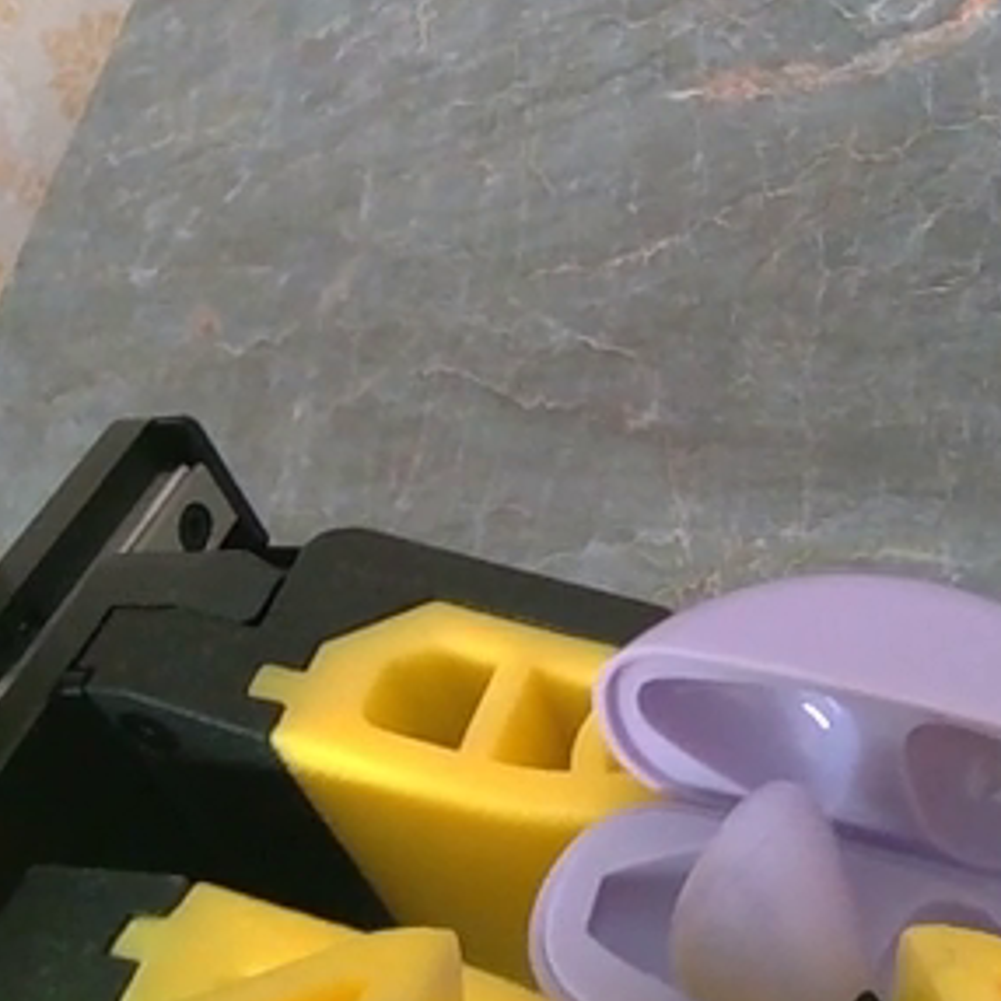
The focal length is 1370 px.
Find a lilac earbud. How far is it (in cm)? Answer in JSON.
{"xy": [768, 939], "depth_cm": 9.6}
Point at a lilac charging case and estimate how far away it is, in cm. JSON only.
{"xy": [999, 792], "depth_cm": 10.3}
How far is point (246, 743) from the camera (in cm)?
11.8
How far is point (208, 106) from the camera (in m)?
0.568
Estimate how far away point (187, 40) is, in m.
0.597
